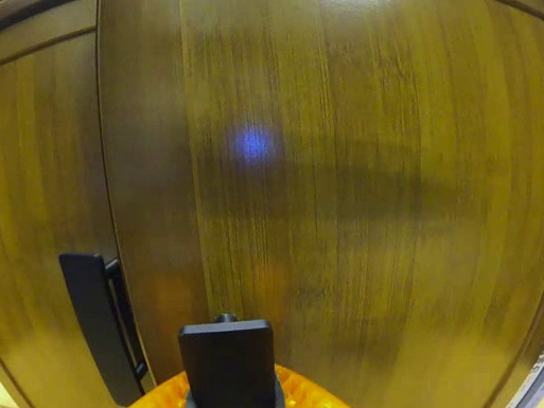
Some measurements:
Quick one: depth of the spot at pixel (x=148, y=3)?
13.6 cm
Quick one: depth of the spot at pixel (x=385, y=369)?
18.3 cm
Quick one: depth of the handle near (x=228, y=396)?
11.0 cm
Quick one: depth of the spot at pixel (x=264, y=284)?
17.1 cm
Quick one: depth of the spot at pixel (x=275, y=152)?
15.8 cm
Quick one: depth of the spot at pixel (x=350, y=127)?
15.2 cm
